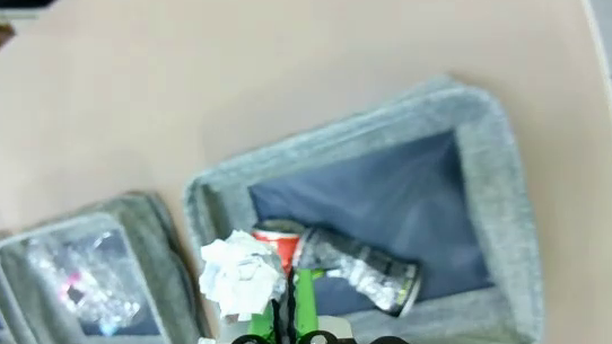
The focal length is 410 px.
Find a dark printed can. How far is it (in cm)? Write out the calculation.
Location: (388, 279)
Opposite edges: (297, 247), (417, 294)
Span in the image = sqrt((417 - 297)**2 + (294 - 247)**2) = 129 px
Actual span ~ 11.5 cm
Distance = focal length * actual span / span in the image = 410 * 11.5 / 129 = 36.6 cm
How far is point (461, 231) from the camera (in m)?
0.350
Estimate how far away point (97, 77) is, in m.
0.467
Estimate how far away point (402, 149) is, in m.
0.351
